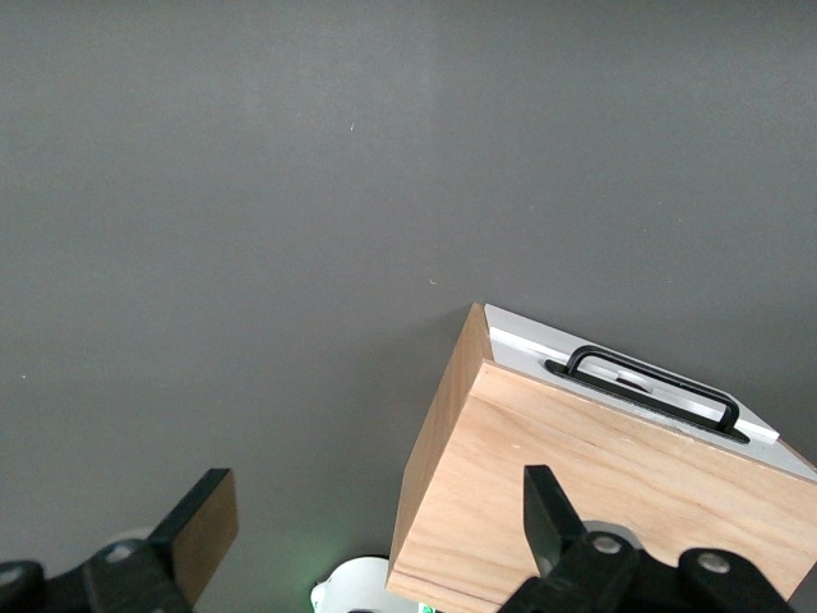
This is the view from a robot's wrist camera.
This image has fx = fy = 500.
the light wooden box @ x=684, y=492 left-right relation to gripper - Right.
distance from fingertips to the black handle - 0.412 meters.
TCP to the light wooden box along tool axis - 0.247 meters.
